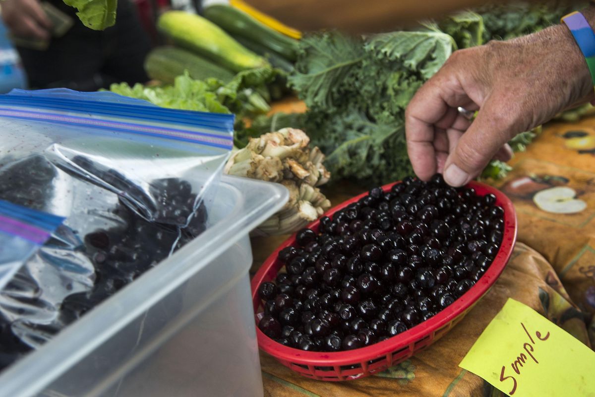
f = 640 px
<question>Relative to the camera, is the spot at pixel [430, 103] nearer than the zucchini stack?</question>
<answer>Yes</answer>
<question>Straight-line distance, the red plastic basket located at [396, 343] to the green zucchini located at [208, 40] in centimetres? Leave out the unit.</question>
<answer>68.2</answer>
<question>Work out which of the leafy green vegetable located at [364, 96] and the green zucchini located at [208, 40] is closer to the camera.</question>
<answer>leafy green vegetable</answer>
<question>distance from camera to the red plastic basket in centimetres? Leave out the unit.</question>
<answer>43.7</answer>
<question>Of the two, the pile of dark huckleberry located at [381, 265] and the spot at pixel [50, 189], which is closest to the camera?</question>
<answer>spot at pixel [50, 189]</answer>
